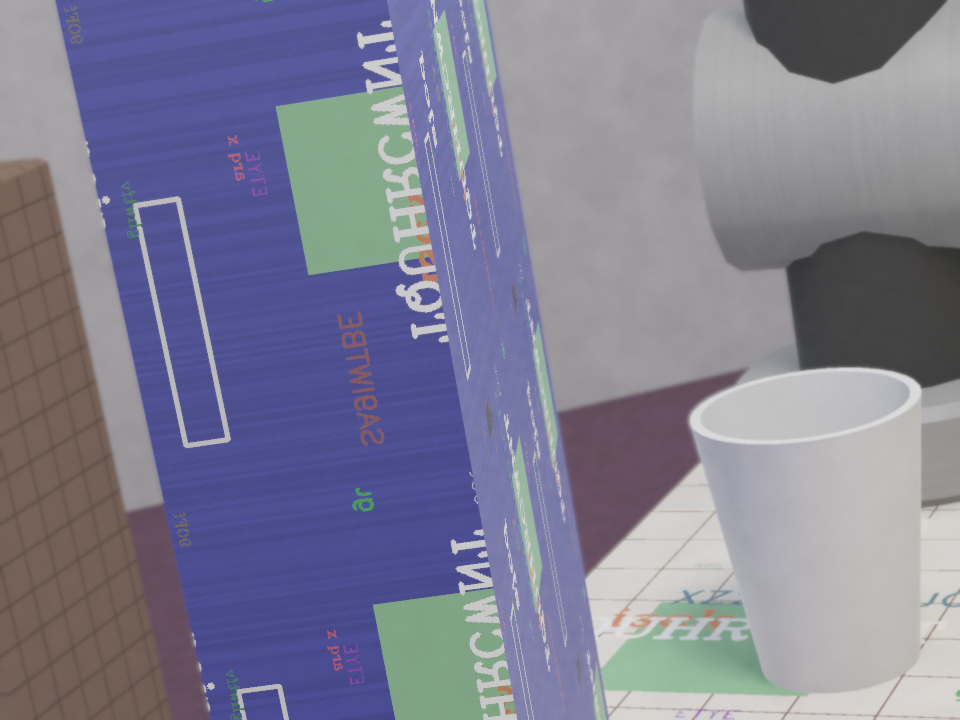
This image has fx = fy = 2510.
How broad is the cup (centimeters)? Just the number. -> 5.6
Sanity check: how long is the cup really (centimeters)? Just the number. -> 9.6
